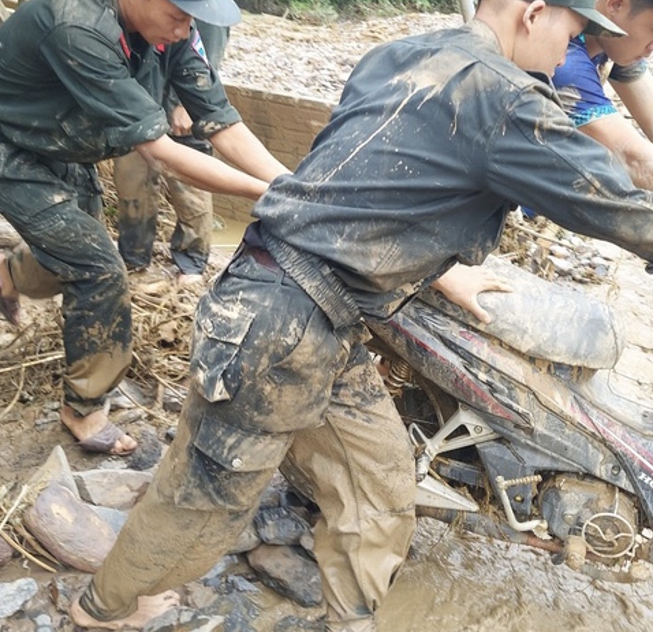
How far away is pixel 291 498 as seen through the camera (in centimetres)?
321

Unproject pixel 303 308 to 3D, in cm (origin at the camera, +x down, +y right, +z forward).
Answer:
(-2, -5, 207)

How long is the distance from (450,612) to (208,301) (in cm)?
147

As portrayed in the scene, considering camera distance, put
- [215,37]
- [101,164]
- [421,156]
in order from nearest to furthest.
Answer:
[421,156]
[215,37]
[101,164]

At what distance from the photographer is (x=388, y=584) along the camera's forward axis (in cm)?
257

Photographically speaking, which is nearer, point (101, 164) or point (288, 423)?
point (288, 423)

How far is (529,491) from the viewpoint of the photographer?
2.57 metres

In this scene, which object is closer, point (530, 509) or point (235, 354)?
point (235, 354)

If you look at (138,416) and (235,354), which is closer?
(235,354)

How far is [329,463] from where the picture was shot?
8.02 feet

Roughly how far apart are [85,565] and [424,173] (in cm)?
183

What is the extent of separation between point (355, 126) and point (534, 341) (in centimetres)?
88

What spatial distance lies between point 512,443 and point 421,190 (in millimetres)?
976

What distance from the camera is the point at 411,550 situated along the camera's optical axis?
3.14 m

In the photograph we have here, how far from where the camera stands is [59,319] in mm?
3921

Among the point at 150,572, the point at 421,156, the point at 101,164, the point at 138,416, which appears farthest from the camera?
the point at 101,164

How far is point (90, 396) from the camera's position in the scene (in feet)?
10.9

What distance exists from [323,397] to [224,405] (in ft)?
0.83

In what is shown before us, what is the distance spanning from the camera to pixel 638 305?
5331 mm

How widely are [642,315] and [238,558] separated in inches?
130

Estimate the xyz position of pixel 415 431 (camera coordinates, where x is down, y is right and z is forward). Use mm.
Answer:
(376, 292, 2721)

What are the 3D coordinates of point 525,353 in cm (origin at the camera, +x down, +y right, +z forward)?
(11, 60, 251)

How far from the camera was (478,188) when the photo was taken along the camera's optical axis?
191 centimetres
